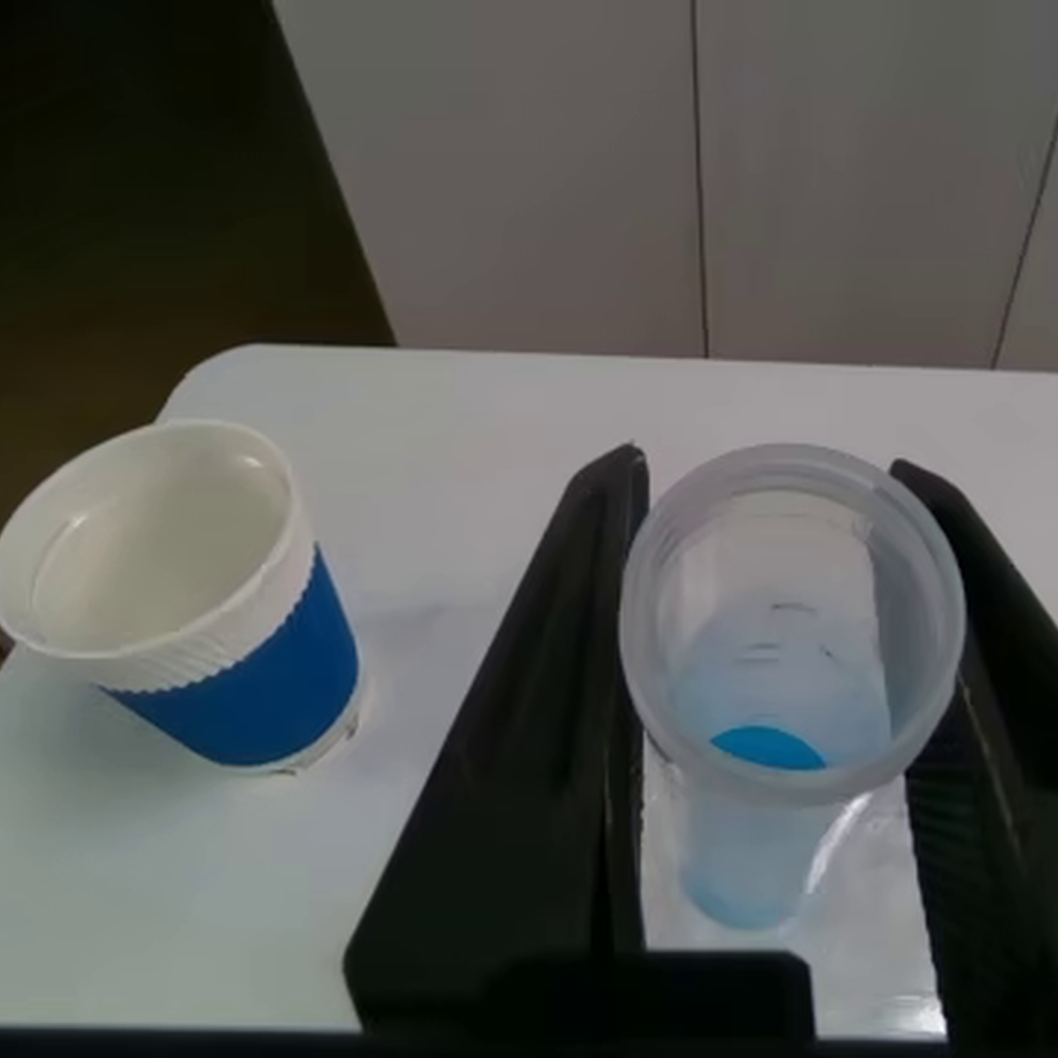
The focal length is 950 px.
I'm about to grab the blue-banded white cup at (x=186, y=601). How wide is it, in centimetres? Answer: 10.4
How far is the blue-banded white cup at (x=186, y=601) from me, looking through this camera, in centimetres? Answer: 24.9
